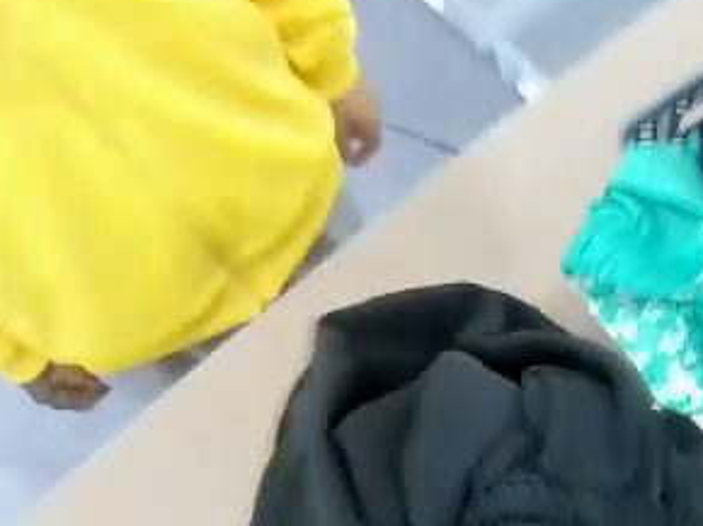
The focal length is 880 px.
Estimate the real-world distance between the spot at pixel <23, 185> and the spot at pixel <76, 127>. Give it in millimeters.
~61 millimeters
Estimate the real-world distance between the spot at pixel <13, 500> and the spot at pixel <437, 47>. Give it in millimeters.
~1320 millimeters
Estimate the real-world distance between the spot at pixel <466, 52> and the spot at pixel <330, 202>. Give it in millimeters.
~1069 millimeters
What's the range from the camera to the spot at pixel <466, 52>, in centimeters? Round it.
Roughly 186 centimeters from the viewpoint.
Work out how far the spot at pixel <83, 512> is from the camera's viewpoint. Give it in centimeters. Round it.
That's 71 centimeters.
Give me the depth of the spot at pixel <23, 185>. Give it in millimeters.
645 millimeters.
